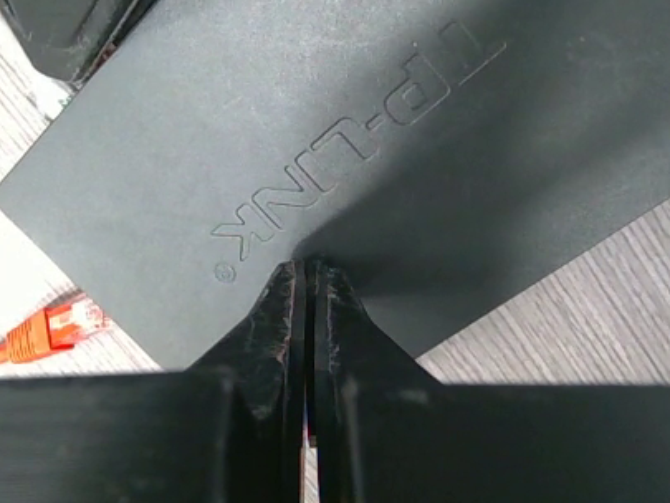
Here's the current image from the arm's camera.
Along the viewing direction, how far away is the spot at (566, 40)?
Answer: ~123 mm
How much distance separates the camera from the spot at (291, 225)?
Answer: ~151 mm
Report the point-to-point distance between the spot at (101, 262) and the spot at (114, 270).
Answer: ~4 mm
How far back from the lens is the spot at (485, 346)?
Answer: ~183 mm
Estimate how far the spot at (290, 210) lies from the spot at (291, 225) in the physical scene.
Answer: ~4 mm
What distance is there between the spot at (566, 40) and the spot at (485, 346)?
Answer: ~90 mm
Find the distance between the spot at (290, 210) and the camera.
Answer: ~149 mm
